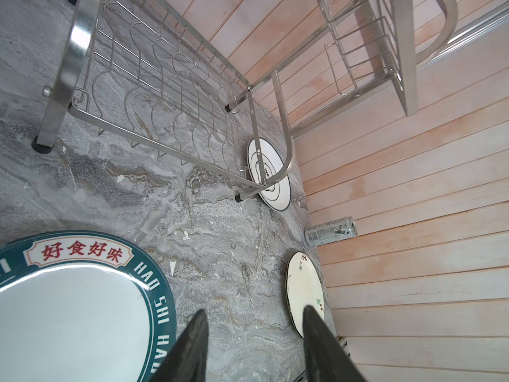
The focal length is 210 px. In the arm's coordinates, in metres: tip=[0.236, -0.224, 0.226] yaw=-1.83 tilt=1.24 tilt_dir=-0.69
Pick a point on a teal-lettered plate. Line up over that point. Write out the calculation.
Teal-lettered plate: at (65, 303)
Where the gripper would land: (83, 335)
Error right in the picture ≈ -0.024 m
Error up in the picture ≈ 0.025 m
Picture right, in the arm's axes = (cos(yaw), sin(yaw)) = (cos(-1.83), sin(-1.83)) = (-0.256, -0.967)
Picture up, in the arm's axes = (-sin(yaw), cos(yaw)) = (0.967, -0.256)
Move = error right × picture right + error up × picture up = -0.024 × (-0.256, -0.967) + 0.025 × (0.967, -0.256) = (0.030, 0.017) m
Goal = tip + move = (0.236, -0.224) + (0.030, 0.017) = (0.266, -0.207) m
Length of the move = √(0.030² + 0.017²) = 0.034 m
Lined up already (within 0.02 m)? 0.034 ≥ 0.02, so no
